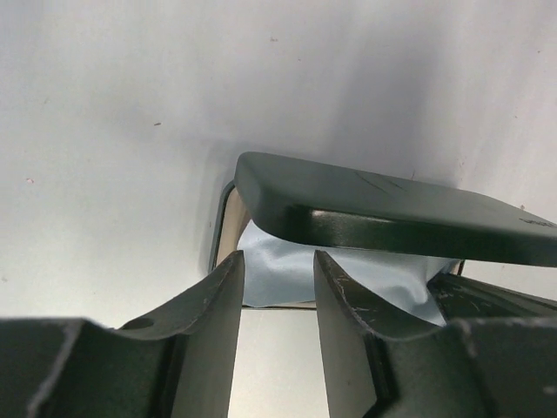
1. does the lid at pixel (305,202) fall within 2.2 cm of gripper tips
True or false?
False.
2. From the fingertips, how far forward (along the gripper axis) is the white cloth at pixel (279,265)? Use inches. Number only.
0.6
